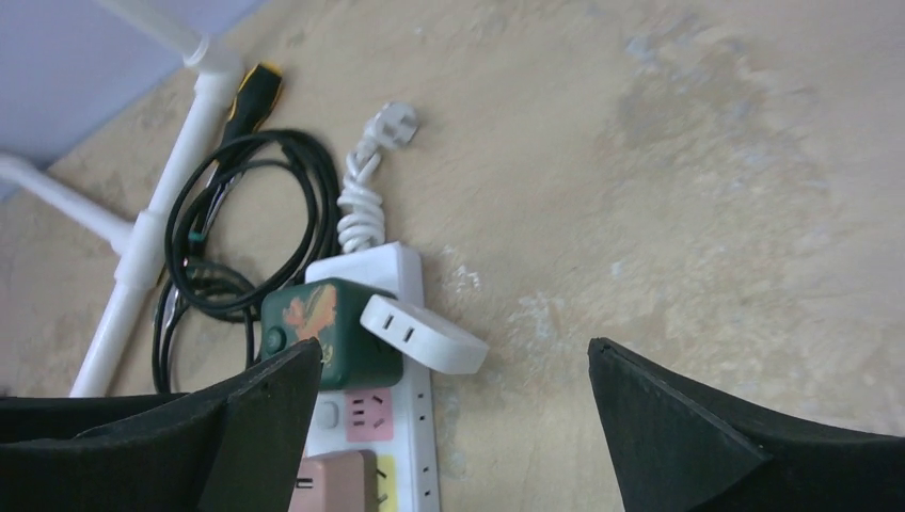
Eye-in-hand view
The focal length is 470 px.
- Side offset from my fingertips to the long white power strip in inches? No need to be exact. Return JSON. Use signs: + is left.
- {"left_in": 2}
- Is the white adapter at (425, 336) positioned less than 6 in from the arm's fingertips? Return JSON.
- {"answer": true}
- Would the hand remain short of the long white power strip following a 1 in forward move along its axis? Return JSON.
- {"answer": true}
